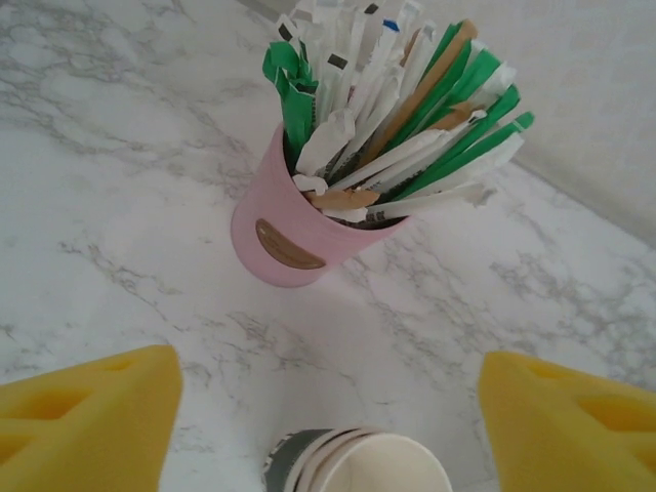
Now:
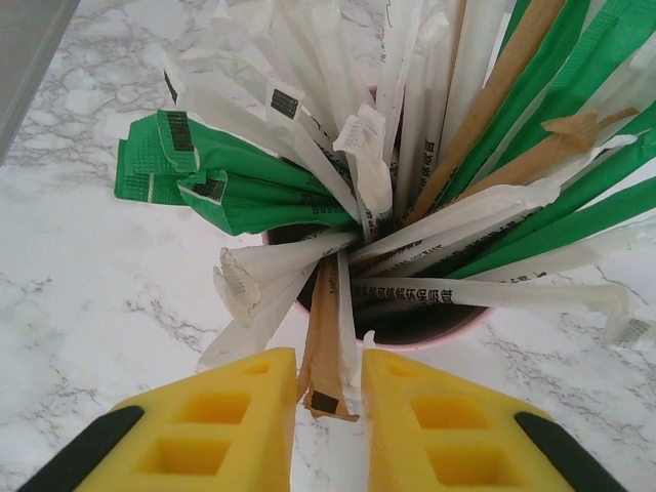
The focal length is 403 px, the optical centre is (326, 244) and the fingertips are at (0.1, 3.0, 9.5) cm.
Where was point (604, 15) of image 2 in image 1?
[475, 63]
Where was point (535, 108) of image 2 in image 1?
[440, 104]
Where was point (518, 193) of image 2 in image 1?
[438, 132]
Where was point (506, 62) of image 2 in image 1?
[426, 81]
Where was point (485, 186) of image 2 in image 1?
[415, 135]
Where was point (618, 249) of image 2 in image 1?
[477, 170]
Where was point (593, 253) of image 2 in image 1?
[467, 173]
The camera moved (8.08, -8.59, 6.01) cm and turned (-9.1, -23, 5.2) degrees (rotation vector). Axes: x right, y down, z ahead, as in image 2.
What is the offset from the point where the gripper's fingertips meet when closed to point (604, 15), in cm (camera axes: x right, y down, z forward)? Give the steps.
Match in image 1: (475, 63)
Lens distortion: small
Without the rotation = (475, 63) rotated by (9.1, 23, -5.2) degrees = (709, -121)
Parallax in y = -121 - 15 = -136 px
Pixels from centre = -121 - 244 = -365 px
Depth = (focal length · move down - pixels from centre · move ahead) / parallax = (403 · (-8.59) - (-365) · 6.01) / (-136) = (-3461.77 - (-2193.65)) / (-136) = -1268.12 / (-136) = 9.3 cm
Right of the camera = (x - centre x) · depth / focal length = (604 - 326) · 9.3 / 403 = 6.4 cm
Down from the camera = (y - centre y) · depth / focal length = (15 - 244) · 9.3 / 403 = -5.3 cm
From the fingertips = (right, down, depth) - fingertips = (6.4, -5.3, 9.3) - (0.1, 3.0, 9.5) = (6.3, -8.3, -0.2) cm
Between the fingers? no
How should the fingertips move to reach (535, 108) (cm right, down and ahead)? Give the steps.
Match in image 1: (440, 104)
Lens distortion: small
Without the rotation = (440, 104) rotated by (9.1, 23, -5.2) degrees = (648, -41)
Parallax in y = -41 - 108 = -149 px
Pixels from centre = -41 - 244 = -285 px
Depth = (focal length · move down - pixels from centre · move ahead) / parallax = (403 · (-8.59) - (-285) · 6.01) / (-149) = (-3461.77 - (-1712.85)) / (-149) = -1748.92 / (-149) = 11.7 cm
Right of the camera = (x - centre x) · depth / focal length = (535 - 326) · 11.7 / 403 = 6.1 cm
Down from the camera = (y - centre y) · depth / focal length = (108 - 244) · 11.7 / 403 = -3.9 cm
From the fingertips = (right, down, depth) - fingertips = (6.1, -3.9, 11.7) - (0.1, 3.0, 9.5) = (6.0, -6.9, 2.2) cm
Between the fingers? no
